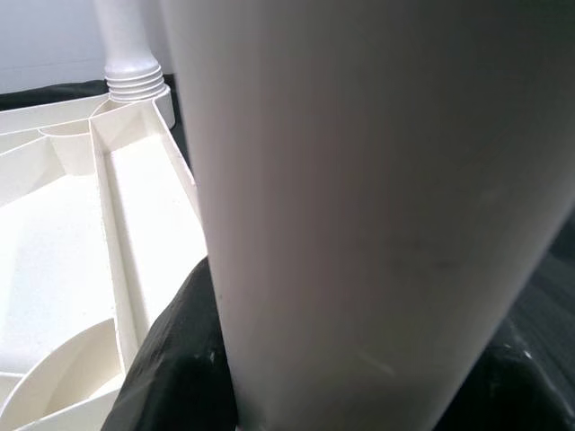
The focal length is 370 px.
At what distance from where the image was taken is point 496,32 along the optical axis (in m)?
0.04

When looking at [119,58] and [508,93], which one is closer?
[508,93]

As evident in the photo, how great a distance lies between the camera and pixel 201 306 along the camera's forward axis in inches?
2.47

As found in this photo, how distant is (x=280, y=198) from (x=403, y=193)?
1.6cm

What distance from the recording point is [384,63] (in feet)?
0.13

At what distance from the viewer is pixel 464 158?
1.70 inches

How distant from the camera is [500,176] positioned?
45 millimetres

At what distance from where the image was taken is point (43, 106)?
1.226 feet

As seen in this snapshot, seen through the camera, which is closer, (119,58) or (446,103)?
(446,103)

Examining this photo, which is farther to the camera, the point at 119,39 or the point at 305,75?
the point at 119,39

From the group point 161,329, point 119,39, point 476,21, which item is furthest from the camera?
point 119,39

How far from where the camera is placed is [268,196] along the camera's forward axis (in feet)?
0.16

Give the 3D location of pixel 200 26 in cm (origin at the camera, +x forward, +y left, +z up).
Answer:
(4.6, 1.1, 2.3)

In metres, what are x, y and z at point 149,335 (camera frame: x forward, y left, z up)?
(0.062, 0.023, -0.021)

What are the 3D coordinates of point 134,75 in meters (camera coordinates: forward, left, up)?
(0.404, 0.170, 0.150)

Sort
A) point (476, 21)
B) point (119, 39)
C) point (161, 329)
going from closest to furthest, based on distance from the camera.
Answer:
point (476, 21)
point (161, 329)
point (119, 39)

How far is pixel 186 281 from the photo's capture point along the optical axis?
0.07 meters

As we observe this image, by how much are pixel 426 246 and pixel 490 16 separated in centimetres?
2.7

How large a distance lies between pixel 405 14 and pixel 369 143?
0.01 metres

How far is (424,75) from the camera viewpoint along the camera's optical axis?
0.129 feet
